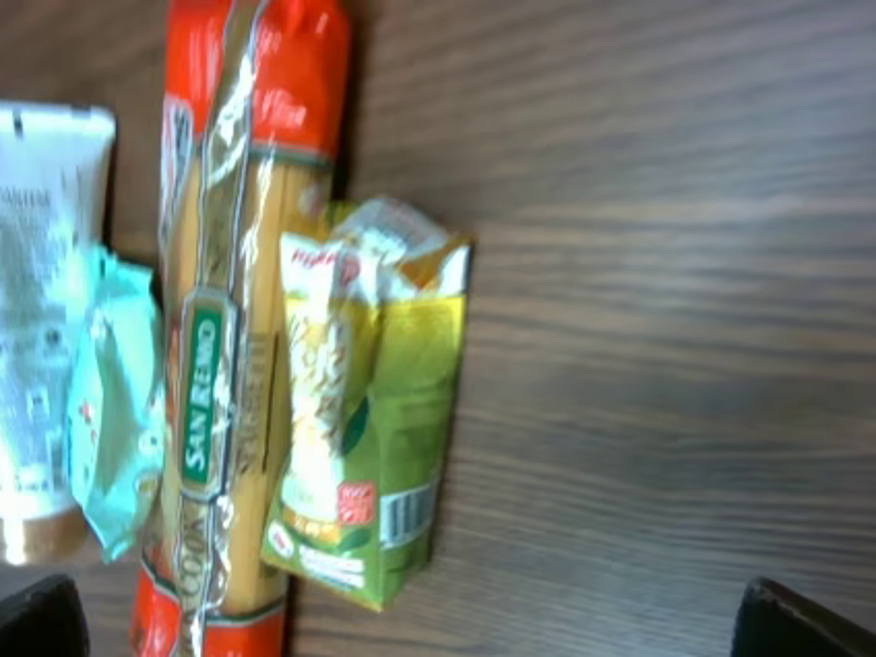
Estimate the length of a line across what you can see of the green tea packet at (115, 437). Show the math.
True size ≈ 12.6 cm
Opposite edges: (115, 259), (115, 558)
Size in the image = 558 − 259 = 299 px
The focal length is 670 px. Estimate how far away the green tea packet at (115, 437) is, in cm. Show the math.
Distance from the camera = focal length × true size / size in the image = 670 × 12.6 / 299 = 28.2 cm
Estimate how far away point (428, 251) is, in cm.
22.0
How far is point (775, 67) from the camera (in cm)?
18.9
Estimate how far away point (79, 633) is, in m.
0.095
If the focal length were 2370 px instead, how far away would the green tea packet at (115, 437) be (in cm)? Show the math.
Distance from the camera = focal length × true size / size in the image = 2370 × 12.6 / 299 = 99.9 cm
